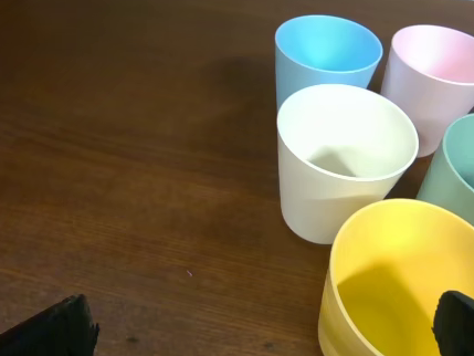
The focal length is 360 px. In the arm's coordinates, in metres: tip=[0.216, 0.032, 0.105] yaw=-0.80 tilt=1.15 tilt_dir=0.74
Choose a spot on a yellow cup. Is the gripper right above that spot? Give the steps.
Yellow cup: at (411, 252)
Going straight down, the gripper lands: below the image
Gap right in the image ≈ 0.078 m
Gap up in the image ≈ 0.056 m
Image right, in the arm's axes = (cos(yaw), sin(yaw)) = (cos(-0.80), sin(-0.80)) = (0.697, -0.717)
Image up, in the arm's axes = (-sin(yaw), cos(yaw)) = (0.717, 0.697)
Move = gap right × image right + gap up × image up = 0.078 × (0.697, -0.717) + 0.056 × (0.717, 0.697) = (0.095, -0.017) m
Goal = tip + move = (0.216, 0.032) + (0.095, -0.017) = (0.311, 0.015) m
Distance to move = √(0.095² + (-0.017)²) = 0.097 m
Lined up (within 0.02 m)? 0.097 ≥ 0.02, so no
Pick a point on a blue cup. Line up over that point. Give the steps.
Blue cup: at (327, 48)
Going straight down, the gripper lands: below the image
Gap right in the image ≈ 0.050 m
Gap up in the image ≈ 0.232 m
Image right, in the arm's axes = (cos(yaw), sin(yaw)) = (cos(-0.80), sin(-0.80)) = (0.697, -0.717)
Image up, in the arm's axes = (-sin(yaw), cos(yaw)) = (0.717, 0.697)
Move = gap right × image right + gap up × image up = 0.050 × (0.697, -0.717) + 0.232 × (0.717, 0.697) = (0.201, 0.126) m
Goal = tip + move = (0.216, 0.032) + (0.201, 0.126) = (0.417, 0.158) m
Distance to move = √(0.201² + 0.126²) = 0.237 m
Lined up already (within 0.02 m)? 0.237 ≥ 0.02, so no
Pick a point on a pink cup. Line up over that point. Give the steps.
Pink cup: at (460, 72)
Going straight down, the gripper lands: below the image
Gap right in the image ≈ 0.153 m
Gap up in the image ≈ 0.212 m
Image right, in the arm's axes = (cos(yaw), sin(yaw)) = (cos(-0.80), sin(-0.80)) = (0.697, -0.717)
Image up, in the arm's axes = (-sin(yaw), cos(yaw)) = (0.717, 0.697)
Move = gap right × image right + gap up × image up = 0.153 × (0.697, -0.717) + 0.212 × (0.717, 0.697) = (0.259, 0.038) m
Goal = tip + move = (0.216, 0.032) + (0.259, 0.038) = (0.475, 0.070) m
Distance to move = √(0.259² + 0.038²) = 0.262 m
Lined up already (within 0.02 m)? 0.262 ≥ 0.02, so no
